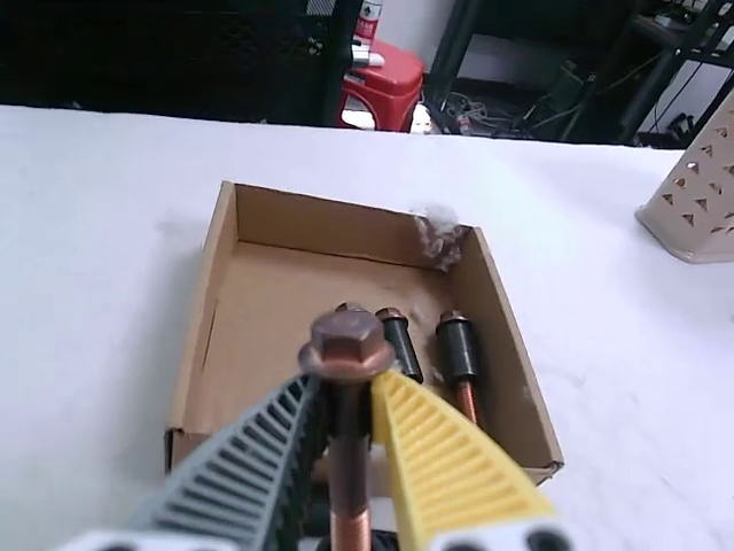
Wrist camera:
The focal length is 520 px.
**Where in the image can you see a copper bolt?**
(348,379)

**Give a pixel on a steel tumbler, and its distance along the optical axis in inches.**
I can't answer that: there isn't a steel tumbler in the photo.

